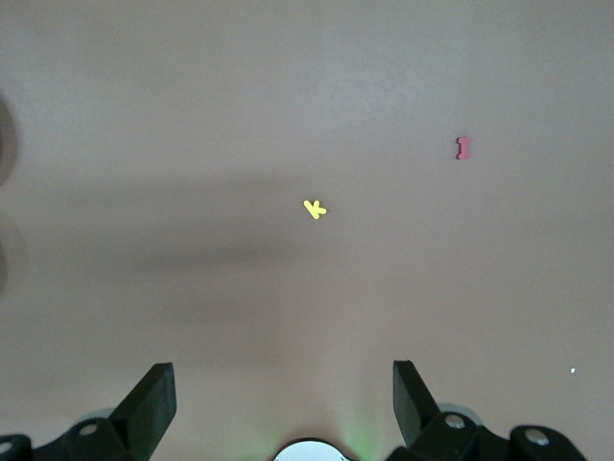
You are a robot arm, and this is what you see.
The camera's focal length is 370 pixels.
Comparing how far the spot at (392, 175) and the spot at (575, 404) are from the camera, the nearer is the spot at (392, 175).
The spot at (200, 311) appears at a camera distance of 62.1 cm.
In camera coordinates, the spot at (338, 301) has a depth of 61.9 cm.
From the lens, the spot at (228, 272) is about 60.3 cm away.
